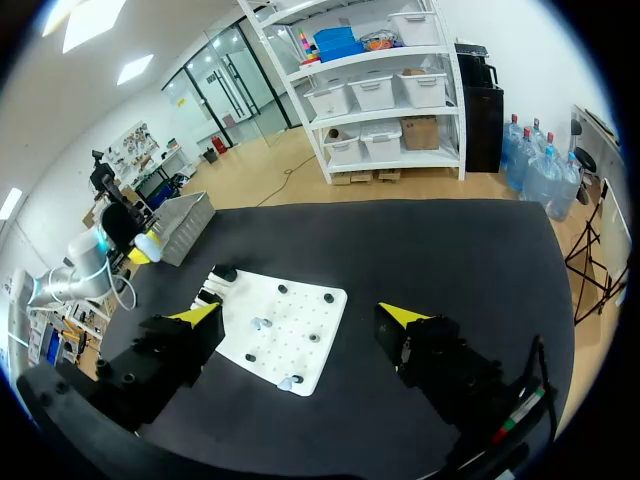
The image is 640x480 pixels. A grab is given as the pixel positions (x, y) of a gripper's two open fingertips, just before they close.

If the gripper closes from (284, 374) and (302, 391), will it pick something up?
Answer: Yes

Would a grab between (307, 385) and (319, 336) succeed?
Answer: No

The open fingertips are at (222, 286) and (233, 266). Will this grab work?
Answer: Yes

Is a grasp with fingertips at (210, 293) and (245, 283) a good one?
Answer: No

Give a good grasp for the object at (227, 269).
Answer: [[212, 281], [245, 270]]

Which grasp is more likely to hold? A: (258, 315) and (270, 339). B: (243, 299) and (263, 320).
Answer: A

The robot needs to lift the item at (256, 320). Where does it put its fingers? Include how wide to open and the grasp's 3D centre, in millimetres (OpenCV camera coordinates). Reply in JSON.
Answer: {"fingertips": [[257, 337], [271, 313]], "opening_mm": 43, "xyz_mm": [-63, 136, 287]}

